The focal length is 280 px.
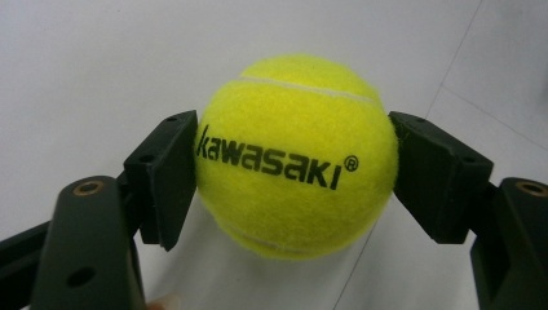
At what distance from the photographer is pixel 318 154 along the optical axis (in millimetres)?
78

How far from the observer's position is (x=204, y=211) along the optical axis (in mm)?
118

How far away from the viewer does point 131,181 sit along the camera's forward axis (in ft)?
0.242

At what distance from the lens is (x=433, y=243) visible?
0.419 feet

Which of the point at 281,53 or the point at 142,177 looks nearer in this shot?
the point at 142,177

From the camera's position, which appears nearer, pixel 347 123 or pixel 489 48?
pixel 347 123

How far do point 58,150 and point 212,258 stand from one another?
7.9cm

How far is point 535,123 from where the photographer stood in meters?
0.162

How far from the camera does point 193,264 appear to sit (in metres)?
0.110

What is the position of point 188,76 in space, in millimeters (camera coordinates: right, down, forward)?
(-42, -39, 138)

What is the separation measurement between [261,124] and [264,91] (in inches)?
0.43

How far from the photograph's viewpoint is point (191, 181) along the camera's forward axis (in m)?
0.097

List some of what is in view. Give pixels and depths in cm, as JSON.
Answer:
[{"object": "ball", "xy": [297, 155], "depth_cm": 7.8}]

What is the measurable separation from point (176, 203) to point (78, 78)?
0.298 ft

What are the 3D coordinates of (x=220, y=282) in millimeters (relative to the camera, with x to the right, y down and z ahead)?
(-21, 50, 109)

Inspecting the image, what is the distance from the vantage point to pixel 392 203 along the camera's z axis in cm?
13.2

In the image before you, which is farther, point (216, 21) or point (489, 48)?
point (489, 48)

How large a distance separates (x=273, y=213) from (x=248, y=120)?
0.028 meters
